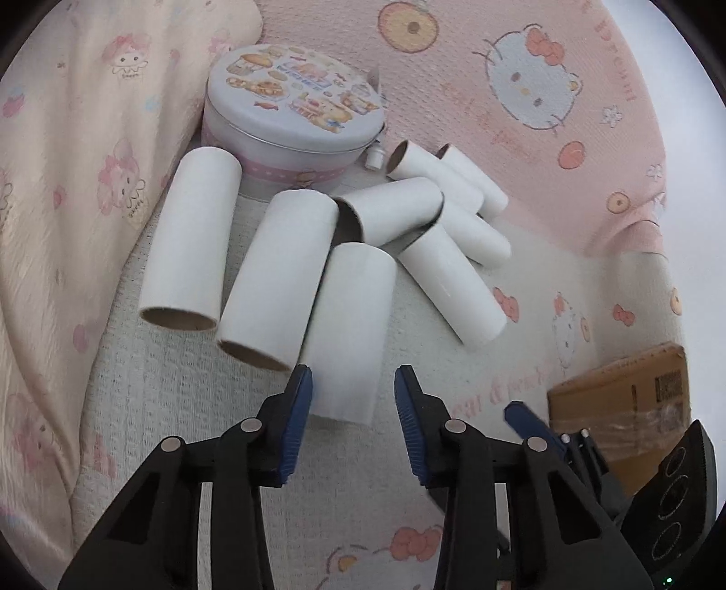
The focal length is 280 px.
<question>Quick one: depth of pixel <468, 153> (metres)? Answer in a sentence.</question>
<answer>Pixel <468, 153> appears at a camera distance of 0.318 metres.</answer>
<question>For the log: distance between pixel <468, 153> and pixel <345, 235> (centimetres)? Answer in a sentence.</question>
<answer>Measured point to point, pixel <468, 153> and pixel <345, 235> are 25.6 centimetres apart.</answer>
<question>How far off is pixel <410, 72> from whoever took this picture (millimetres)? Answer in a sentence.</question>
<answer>Pixel <410, 72> has a depth from the camera of 219 millimetres.</answer>
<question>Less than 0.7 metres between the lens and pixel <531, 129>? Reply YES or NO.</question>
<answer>YES</answer>
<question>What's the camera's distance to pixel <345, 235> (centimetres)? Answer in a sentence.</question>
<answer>The z-distance from the camera to pixel <345, 235> is 19.2 centimetres.</answer>
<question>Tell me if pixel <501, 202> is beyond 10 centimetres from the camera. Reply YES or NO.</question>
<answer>YES</answer>
